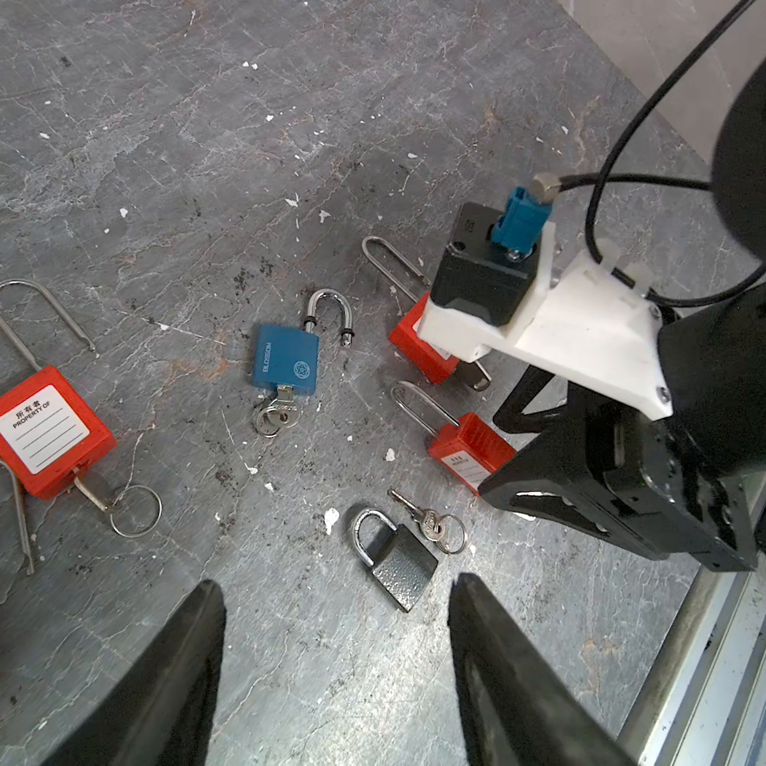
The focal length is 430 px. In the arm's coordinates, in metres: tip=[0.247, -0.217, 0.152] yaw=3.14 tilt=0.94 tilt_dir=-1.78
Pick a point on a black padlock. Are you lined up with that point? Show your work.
Black padlock: pixel (405, 565)
Spot straight below the gripper: (257, 596)
Gap right in the image ≈ 0.077 m
Gap up in the image ≈ 0.013 m
Image right, in the arm's axes = (cos(yaw), sin(yaw)) = (cos(3.14), sin(3.14)) = (-1.000, 0.002)
Image up, in the arm's axes = (-sin(yaw), cos(yaw)) = (-0.002, -1.000)
Move = gap right · image right + gap up · image up = 0.077 · (-1.000, 0.002) + 0.013 · (-0.002, -1.000) = (-0.077, -0.013) m
Goal = tip + move = (0.247, -0.217) + (-0.077, -0.013) = (0.170, -0.230) m
Distance to move = √((-0.077)² + (-0.013)²) = 0.078 m
Lined up (within 0.02 m)? 0.078 ≥ 0.02, so no
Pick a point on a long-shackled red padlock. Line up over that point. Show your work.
Long-shackled red padlock: pixel (435, 368)
Spot straight below the gripper: (257, 596)
Gap right in the image ≈ 0.104 m
Gap up in the image ≈ 0.122 m
Image right, in the arm's axes = (cos(yaw), sin(yaw)) = (cos(3.14), sin(3.14)) = (-1.000, 0.002)
Image up, in the arm's axes = (-sin(yaw), cos(yaw)) = (-0.002, -1.000)
Move = gap right · image right + gap up · image up = 0.104 · (-1.000, 0.002) + 0.122 · (-0.002, -1.000) = (-0.104, -0.122) m
Goal = tip + move = (0.247, -0.217) + (-0.104, -0.122) = (0.143, -0.339) m
Distance to move = √((-0.104)² + (-0.122)²) = 0.160 m
Already lined up (within 0.02 m)? 0.160 ≥ 0.02, so no
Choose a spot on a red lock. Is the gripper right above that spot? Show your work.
Red lock: pixel (39, 424)
Spot straight below the gripper: (257, 596)
Gap right in the image ≈ -0.107 m
Gap up in the image ≈ 0.068 m
Image right, in the arm's axes = (cos(yaw), sin(yaw)) = (cos(3.14), sin(3.14)) = (-1.000, 0.002)
Image up, in the arm's axes = (-sin(yaw), cos(yaw)) = (-0.002, -1.000)
Move = gap right · image right + gap up · image up = -0.107 · (-1.000, 0.002) + 0.068 · (-0.002, -1.000) = (0.107, -0.068) m
Goal = tip + move = (0.247, -0.217) + (0.107, -0.068) = (0.354, -0.285) m
Distance to move = √(0.107² + (-0.068)²) = 0.127 m
Lined up (within 0.02 m)? 0.127 ≥ 0.02, so no
